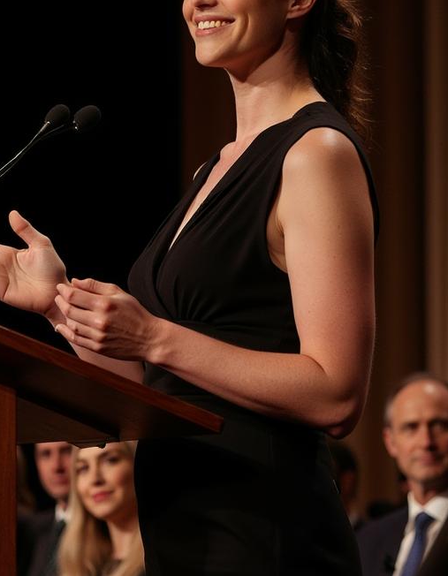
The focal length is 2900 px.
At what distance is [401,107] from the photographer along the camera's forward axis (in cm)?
1323

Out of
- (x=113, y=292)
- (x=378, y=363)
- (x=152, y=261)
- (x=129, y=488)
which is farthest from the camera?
(x=378, y=363)

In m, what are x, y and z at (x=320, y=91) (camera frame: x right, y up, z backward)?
(0.13, 0.27, -3.92)

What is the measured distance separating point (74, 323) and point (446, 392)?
597 centimetres

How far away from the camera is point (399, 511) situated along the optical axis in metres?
8.46

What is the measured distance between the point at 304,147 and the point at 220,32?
0.40m

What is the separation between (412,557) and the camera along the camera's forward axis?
8.06 metres

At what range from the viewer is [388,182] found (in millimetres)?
13185

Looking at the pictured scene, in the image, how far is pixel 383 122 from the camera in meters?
13.2

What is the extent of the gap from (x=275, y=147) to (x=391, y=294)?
9639 mm

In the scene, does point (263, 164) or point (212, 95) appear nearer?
point (263, 164)

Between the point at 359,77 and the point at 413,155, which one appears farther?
the point at 413,155

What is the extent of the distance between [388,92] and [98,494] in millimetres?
5618

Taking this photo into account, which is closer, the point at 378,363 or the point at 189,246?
the point at 189,246

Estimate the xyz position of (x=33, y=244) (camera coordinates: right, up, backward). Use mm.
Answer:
(-251, 58, -3810)

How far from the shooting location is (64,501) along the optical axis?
10.2m

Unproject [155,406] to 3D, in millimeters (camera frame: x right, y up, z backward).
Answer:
(-73, -126, -3075)

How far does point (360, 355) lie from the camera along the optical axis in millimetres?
3370

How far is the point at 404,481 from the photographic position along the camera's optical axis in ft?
40.1

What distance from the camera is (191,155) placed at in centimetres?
1421

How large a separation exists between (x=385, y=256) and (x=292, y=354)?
993cm

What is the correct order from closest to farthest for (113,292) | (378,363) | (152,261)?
(113,292), (152,261), (378,363)

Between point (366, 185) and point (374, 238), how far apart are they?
7cm
